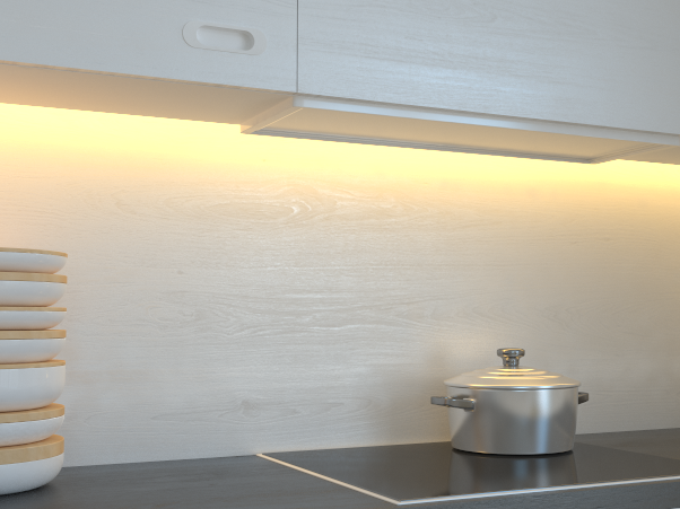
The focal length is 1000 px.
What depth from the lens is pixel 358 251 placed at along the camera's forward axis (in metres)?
1.99

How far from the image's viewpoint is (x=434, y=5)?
5.40 ft

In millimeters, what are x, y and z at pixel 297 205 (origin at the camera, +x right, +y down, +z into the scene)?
(-82, -94, 1945)

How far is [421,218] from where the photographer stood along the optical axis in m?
2.06

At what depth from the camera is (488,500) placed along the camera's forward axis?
1.40 meters

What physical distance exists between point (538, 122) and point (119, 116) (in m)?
0.75

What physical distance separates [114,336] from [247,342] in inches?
9.8

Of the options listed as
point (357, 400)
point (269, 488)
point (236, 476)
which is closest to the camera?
point (269, 488)

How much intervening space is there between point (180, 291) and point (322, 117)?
1.40 ft

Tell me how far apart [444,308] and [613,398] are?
0.49 m

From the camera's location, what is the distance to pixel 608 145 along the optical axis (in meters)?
1.93

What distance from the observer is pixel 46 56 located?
1379 mm

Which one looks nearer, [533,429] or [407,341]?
[533,429]

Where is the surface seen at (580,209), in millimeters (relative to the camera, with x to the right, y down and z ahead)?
(540, -102, 2234)

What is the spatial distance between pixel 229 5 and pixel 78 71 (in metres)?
0.25

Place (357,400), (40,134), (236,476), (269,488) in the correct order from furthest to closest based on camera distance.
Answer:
(357,400) → (40,134) → (236,476) → (269,488)

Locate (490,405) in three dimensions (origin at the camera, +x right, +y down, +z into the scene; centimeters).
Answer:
(28, 28, 182)

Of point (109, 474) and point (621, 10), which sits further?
point (621, 10)

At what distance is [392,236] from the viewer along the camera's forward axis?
2028mm

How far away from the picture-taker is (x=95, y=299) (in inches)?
69.8

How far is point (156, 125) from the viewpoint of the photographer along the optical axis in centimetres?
184

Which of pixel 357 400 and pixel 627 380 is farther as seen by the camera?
pixel 627 380

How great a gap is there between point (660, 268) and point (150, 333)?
121 cm
